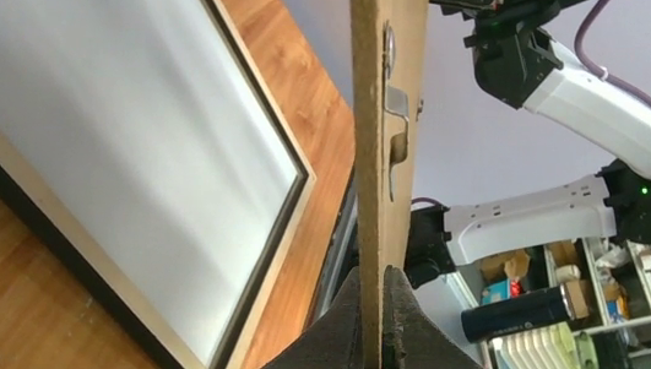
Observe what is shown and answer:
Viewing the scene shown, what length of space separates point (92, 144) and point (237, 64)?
24.7 cm

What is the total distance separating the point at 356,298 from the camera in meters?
0.110

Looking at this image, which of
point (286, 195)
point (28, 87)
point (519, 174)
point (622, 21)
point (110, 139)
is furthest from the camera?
point (519, 174)

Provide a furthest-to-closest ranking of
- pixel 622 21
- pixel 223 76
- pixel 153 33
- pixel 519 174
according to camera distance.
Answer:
pixel 519 174 > pixel 622 21 > pixel 223 76 > pixel 153 33

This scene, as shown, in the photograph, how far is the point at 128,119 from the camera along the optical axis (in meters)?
0.443

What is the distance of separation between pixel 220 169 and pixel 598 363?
13.898ft

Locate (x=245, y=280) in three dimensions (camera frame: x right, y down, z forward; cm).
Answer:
(-7.5, 9.2, 51.5)

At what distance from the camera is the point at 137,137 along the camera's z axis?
447 millimetres

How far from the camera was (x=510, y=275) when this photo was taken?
4098mm

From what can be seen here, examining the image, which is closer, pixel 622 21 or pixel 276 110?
pixel 276 110

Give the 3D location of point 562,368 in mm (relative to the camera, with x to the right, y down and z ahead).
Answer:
(1063, 828, 2247)

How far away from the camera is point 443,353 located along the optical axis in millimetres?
81

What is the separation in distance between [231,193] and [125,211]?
5.44 inches

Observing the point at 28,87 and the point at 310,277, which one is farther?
the point at 310,277

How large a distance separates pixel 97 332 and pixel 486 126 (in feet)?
2.352

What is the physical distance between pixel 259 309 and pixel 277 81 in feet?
1.143

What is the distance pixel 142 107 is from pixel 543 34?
36.3 cm

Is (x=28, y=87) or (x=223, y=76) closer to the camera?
(x=28, y=87)

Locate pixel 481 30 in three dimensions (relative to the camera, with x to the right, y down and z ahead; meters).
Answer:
(0.135, -0.134, 0.454)

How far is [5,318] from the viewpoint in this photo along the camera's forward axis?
0.338m

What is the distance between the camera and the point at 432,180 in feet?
3.266

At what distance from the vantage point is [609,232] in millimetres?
578

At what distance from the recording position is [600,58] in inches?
31.14
